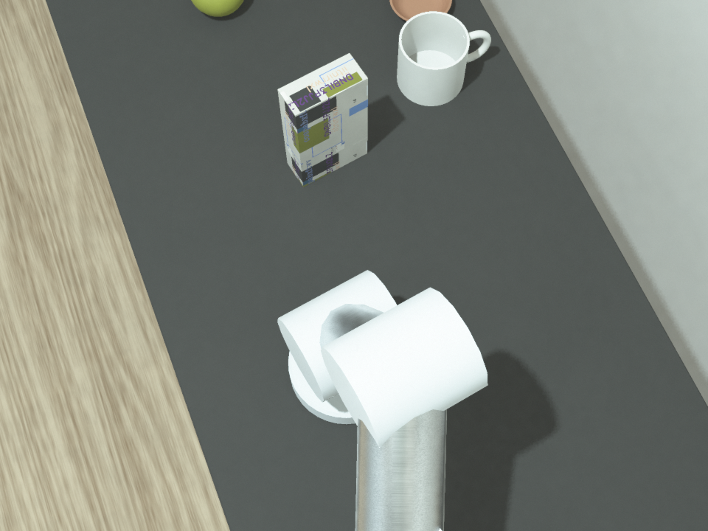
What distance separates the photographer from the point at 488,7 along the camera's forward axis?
7.154ft

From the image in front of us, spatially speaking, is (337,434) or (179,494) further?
(179,494)

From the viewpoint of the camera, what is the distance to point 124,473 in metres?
1.99

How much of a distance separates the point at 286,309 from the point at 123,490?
913 millimetres

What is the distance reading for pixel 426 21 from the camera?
1.32 meters

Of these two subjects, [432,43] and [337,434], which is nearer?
[337,434]

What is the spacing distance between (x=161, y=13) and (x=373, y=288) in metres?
0.58

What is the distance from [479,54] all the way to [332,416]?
524 millimetres

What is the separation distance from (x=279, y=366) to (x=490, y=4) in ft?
4.05

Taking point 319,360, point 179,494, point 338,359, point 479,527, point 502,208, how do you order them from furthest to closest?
point 179,494, point 502,208, point 479,527, point 319,360, point 338,359

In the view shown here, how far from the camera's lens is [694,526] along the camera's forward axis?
3.690 ft

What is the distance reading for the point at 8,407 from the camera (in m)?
2.04

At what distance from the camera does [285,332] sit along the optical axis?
1077mm

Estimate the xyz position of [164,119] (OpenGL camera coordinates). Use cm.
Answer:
(-24.8, 19.1, -134.0)

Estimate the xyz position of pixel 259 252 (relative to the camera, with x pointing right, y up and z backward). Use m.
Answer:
(-0.117, 0.016, -1.262)

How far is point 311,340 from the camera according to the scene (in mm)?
1038

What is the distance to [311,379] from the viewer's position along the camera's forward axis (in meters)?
1.07
